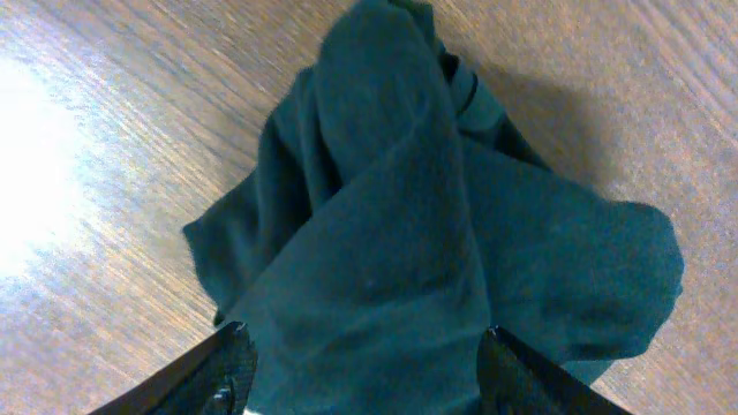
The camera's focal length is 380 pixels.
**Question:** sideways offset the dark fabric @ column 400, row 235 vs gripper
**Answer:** Right by 1.0 centimetres

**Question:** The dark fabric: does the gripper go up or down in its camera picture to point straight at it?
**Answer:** Up

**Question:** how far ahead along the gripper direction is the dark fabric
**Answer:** 1.9 centimetres

